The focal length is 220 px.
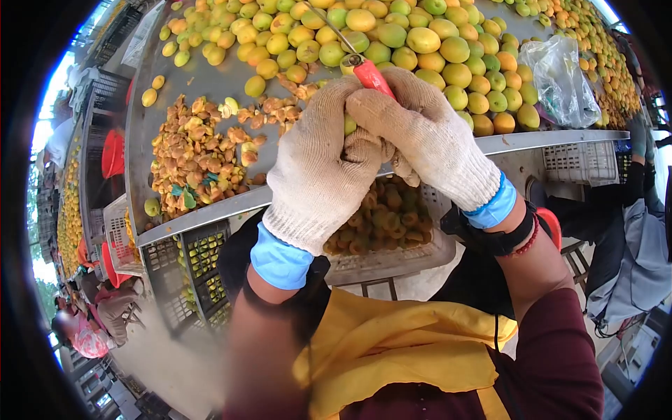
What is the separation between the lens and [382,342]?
0.293 meters

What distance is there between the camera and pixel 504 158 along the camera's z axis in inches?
27.74

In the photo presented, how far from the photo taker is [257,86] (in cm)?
28.8

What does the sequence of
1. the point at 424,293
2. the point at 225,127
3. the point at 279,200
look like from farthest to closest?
the point at 424,293 > the point at 225,127 > the point at 279,200

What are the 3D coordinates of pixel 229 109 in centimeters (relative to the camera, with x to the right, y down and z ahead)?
(-23.3, -19.5, 31.6)

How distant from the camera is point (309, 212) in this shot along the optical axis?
15.7 centimetres

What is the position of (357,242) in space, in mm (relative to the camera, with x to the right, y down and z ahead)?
(6, 80, 610)

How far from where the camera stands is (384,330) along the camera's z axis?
0.999 ft

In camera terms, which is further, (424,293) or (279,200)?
(424,293)

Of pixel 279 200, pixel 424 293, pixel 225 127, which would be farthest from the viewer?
pixel 424 293

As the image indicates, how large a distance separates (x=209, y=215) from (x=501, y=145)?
0.456m

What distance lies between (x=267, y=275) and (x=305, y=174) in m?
0.104

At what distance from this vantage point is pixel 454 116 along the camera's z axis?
0.140m

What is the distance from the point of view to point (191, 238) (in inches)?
22.26

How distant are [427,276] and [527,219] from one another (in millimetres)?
636

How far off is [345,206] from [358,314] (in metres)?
0.272

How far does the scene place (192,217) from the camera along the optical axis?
0.290 m

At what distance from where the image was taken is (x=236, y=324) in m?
0.208

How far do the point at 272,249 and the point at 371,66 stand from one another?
0.555 feet

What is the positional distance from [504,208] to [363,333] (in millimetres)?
276

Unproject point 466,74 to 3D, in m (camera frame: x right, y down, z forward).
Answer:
(0.177, -0.223, 0.257)
